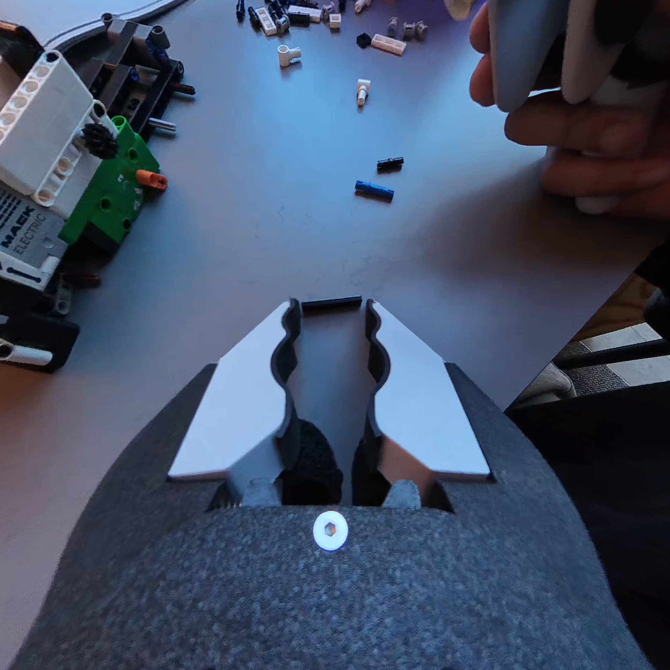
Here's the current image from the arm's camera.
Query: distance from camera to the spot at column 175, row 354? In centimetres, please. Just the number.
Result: 14.6
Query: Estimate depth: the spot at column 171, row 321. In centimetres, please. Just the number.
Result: 15.0
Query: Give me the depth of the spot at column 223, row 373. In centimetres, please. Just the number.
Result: 9.0
